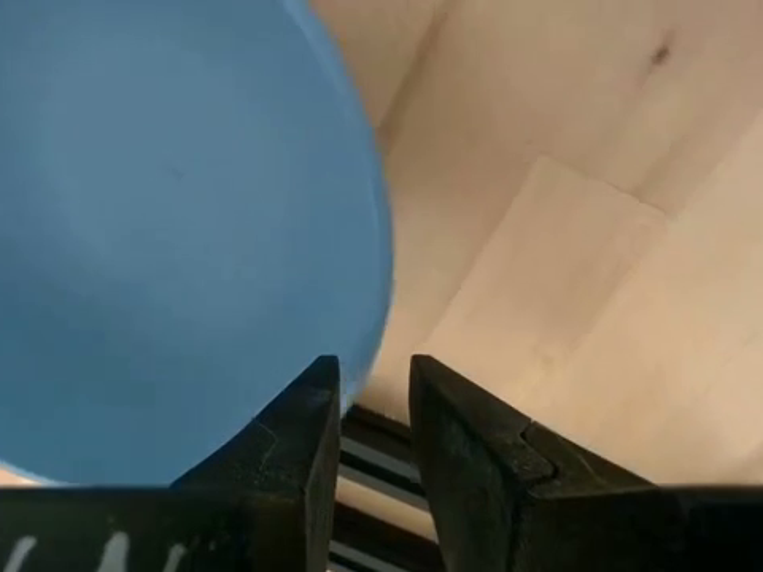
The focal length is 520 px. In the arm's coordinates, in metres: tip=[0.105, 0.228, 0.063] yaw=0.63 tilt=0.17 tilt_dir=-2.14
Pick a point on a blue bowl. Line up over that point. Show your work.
Blue bowl: pixel (108, 221)
Where the gripper would land: (402, 265)
Gap right in the image ≈ -0.095 m
Gap up in the image ≈ 0.016 m
Image right, in the arm's axes = (cos(yaw), sin(yaw)) = (cos(0.63), sin(0.63)) = (0.808, 0.589)
Image up, in the arm's axes = (-sin(yaw), cos(yaw)) = (-0.589, 0.808)
Move = gap right × image right + gap up × image up = -0.095 × (0.808, 0.589) + 0.016 × (-0.589, 0.808) = (-0.086, -0.043) m
Goal = tip + move = (0.105, 0.228) + (-0.086, -0.043) = (0.019, 0.185) m
Distance to move = √((-0.086)² + (-0.043)²) = 0.096 m
Already lined up (within 0.02 m)? 0.096 ≥ 0.02, so no
